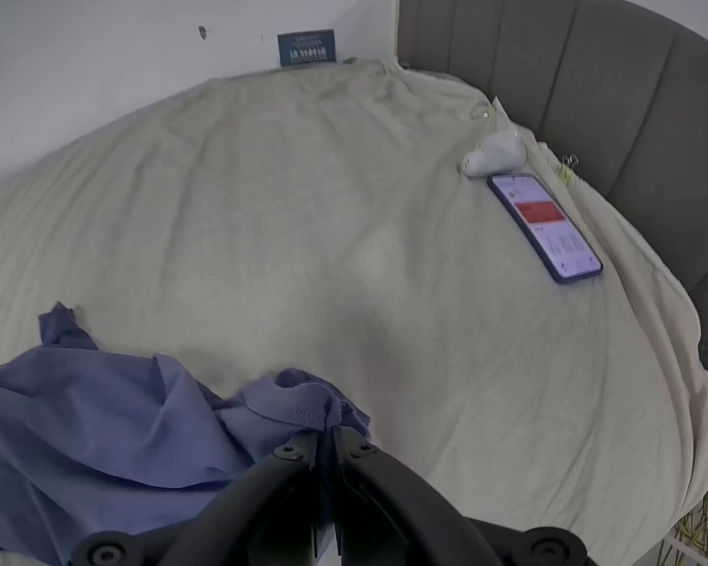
(1) If I'm looking through this camera, how far away is the point at (421,496), in centimetres?
Solution: ~6.1 centimeters
(2) What's the camera's distance to the phone at (544,228), in centimetres?
Solution: ~29.4 centimeters
(3) Range to the point at (532,150), in centimetres?
Solution: ~36.1 centimeters
(4) Depth of the point at (438,417) from the viewer, in centimetres?
Solution: ~18.8 centimeters
(5) What depth would a depth sensor at the camera report for the point at (488,147), in centimetres?
Solution: ~34.2 centimeters
